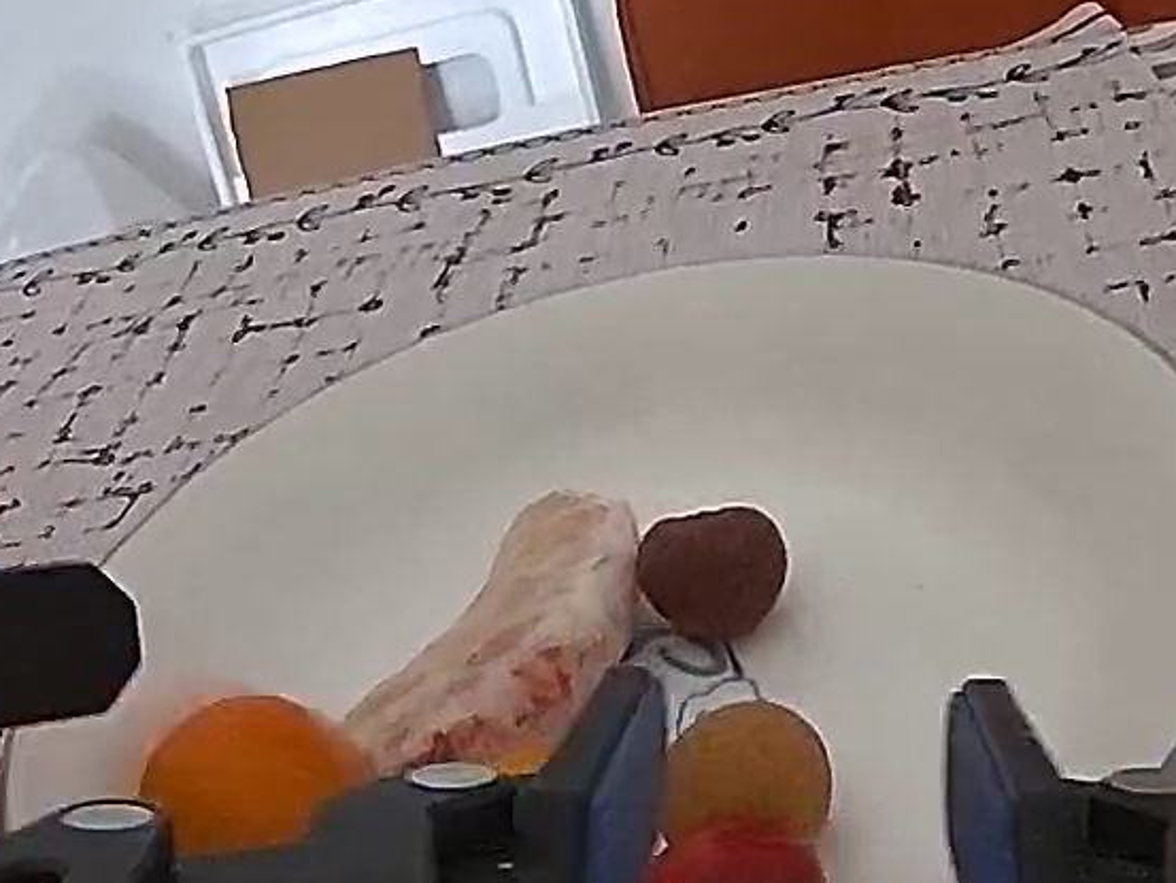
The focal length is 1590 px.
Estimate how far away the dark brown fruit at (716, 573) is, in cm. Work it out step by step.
Physical span ~ 2.5 cm
Edge pixels: (639, 573), (785, 573)
Span in the image = 785 - 639 = 146 px
Depth = focal length * physical span / span in the image = 1590 * 2.5 / 146 = 27.2 cm
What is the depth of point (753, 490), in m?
0.30
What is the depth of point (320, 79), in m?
1.71
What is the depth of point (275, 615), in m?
0.29
